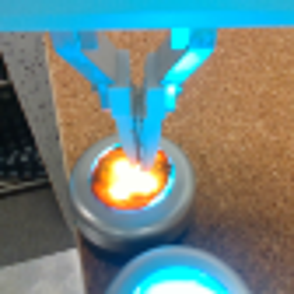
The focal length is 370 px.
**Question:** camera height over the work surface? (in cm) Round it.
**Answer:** 20

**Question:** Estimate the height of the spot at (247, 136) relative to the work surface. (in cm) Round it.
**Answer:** 0

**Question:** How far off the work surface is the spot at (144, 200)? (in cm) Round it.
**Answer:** 4

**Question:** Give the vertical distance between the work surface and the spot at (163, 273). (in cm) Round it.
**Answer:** 4

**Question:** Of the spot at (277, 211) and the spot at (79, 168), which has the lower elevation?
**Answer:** spot at (277, 211)

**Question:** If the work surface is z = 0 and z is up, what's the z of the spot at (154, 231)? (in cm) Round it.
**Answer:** 3

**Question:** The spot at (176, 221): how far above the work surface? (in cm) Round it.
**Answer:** 3

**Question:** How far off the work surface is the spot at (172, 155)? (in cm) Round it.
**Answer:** 4

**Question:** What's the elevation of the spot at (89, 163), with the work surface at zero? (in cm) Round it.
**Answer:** 4

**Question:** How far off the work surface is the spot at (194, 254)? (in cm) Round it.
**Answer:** 4

